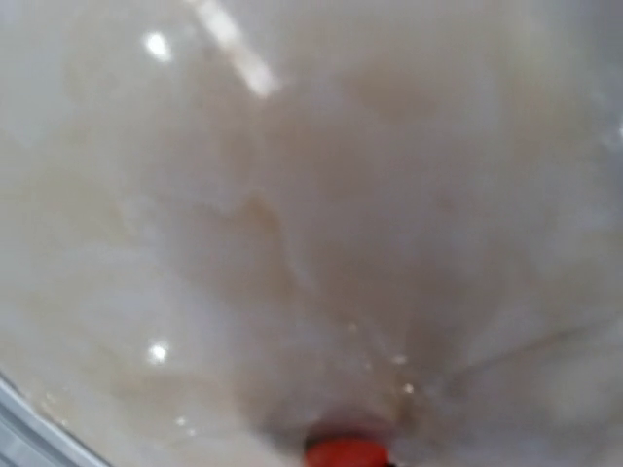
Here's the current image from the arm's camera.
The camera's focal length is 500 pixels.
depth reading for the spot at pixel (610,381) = 0.079 m
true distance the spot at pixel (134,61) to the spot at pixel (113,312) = 0.049 m
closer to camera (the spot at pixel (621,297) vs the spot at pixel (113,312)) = the spot at pixel (621,297)
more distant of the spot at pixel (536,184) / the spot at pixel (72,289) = the spot at pixel (72,289)
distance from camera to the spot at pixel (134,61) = 0.062 m
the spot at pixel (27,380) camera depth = 0.111 m
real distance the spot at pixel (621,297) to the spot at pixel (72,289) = 0.095 m
